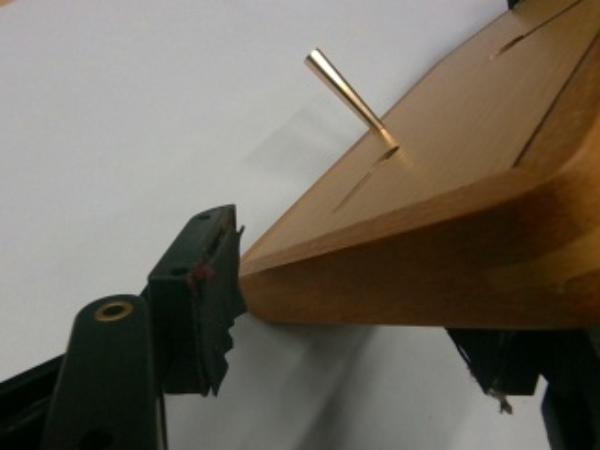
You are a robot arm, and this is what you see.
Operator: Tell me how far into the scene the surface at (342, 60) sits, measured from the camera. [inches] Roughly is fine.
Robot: I'd say 9 inches.
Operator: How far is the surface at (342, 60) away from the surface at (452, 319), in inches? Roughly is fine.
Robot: Straight line: 8 inches.
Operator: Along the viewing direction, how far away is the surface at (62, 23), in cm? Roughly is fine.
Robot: I'd say 27 centimeters.
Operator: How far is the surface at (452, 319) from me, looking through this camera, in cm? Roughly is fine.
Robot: It's 7 centimeters away.
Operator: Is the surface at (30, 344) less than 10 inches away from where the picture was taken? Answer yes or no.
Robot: yes
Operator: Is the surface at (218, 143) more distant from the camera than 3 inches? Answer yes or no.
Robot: yes
